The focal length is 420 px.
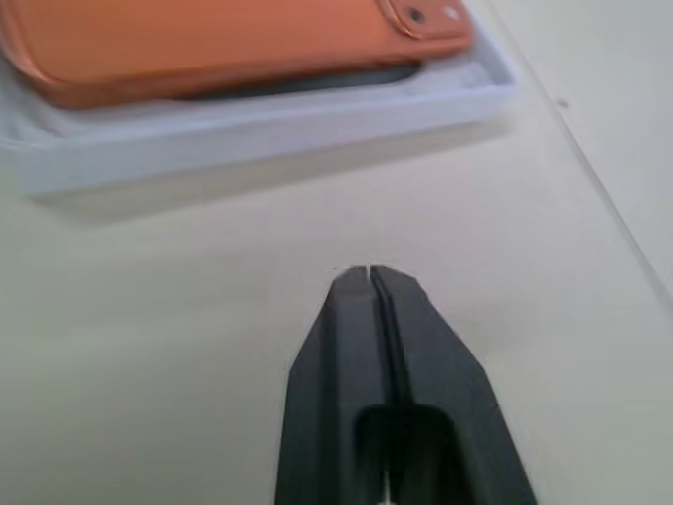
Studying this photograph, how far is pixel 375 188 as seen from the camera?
159 mm

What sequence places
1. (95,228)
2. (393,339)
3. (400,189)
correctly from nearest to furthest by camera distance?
(393,339) → (95,228) → (400,189)

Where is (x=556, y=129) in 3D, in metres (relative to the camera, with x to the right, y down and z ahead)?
(0.121, -0.066, 0.221)

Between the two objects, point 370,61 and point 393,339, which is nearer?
point 393,339

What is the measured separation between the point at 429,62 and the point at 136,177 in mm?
142

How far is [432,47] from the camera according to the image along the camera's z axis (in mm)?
188

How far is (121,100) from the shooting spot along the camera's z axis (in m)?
0.135

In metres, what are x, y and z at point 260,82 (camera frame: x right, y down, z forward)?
(-0.027, -0.064, 0.156)

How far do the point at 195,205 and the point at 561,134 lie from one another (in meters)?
0.195

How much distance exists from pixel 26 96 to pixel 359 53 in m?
0.119

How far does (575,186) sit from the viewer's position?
20.7 centimetres

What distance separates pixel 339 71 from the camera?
0.171 meters

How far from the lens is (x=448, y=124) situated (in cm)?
18.7

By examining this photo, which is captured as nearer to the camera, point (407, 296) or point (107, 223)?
point (407, 296)

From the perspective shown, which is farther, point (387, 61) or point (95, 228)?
point (387, 61)

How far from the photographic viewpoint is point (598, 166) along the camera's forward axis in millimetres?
222

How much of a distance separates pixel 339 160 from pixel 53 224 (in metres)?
0.096

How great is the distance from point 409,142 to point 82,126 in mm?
120

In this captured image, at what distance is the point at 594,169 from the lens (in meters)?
0.220

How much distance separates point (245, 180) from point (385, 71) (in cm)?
8.8

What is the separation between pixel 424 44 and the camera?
7.33 inches

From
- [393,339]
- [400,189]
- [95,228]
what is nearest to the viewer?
[393,339]

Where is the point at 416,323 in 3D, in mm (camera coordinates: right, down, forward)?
(14, 12, 70)
